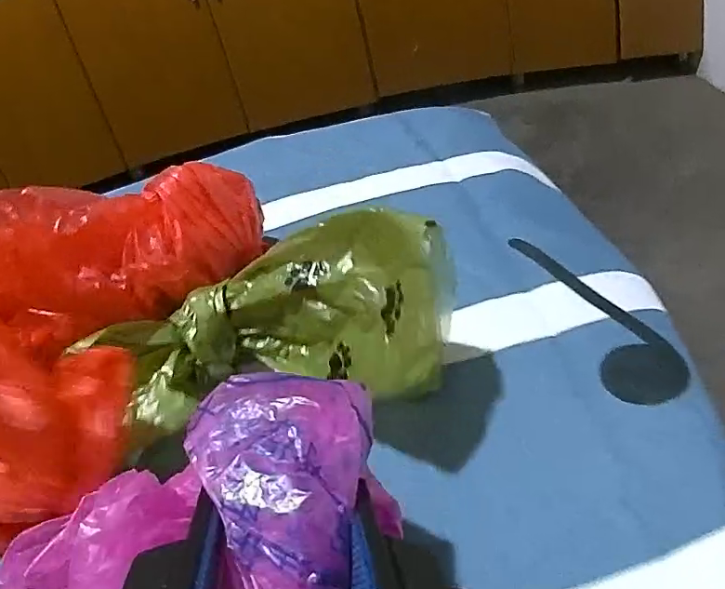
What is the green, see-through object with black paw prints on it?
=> It is a knotted plastic bag.
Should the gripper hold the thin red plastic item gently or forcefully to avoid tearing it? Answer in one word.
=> Gently
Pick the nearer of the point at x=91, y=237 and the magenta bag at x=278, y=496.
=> the magenta bag at x=278, y=496
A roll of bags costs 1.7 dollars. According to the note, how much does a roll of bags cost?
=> A roll of bags costs 1.7 dollars.
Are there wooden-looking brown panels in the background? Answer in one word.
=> Yes
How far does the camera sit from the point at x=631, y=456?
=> 17.6 centimeters
